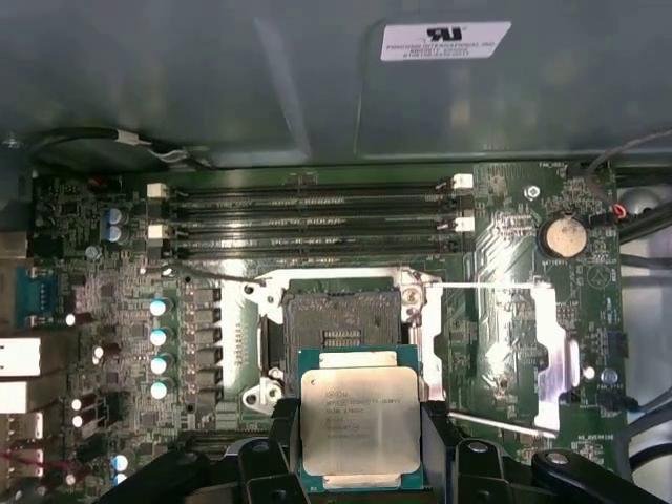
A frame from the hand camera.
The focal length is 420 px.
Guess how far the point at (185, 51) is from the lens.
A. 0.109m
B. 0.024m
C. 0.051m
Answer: A. 0.109m
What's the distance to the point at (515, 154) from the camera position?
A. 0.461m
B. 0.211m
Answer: B. 0.211m
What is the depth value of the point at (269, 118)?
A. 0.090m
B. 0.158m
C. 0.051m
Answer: B. 0.158m
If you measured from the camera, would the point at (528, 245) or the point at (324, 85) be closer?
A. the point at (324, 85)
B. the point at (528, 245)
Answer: A. the point at (324, 85)
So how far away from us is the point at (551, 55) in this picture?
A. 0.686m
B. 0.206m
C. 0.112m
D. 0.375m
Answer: C. 0.112m
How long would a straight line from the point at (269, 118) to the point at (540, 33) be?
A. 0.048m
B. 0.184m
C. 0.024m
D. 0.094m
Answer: D. 0.094m
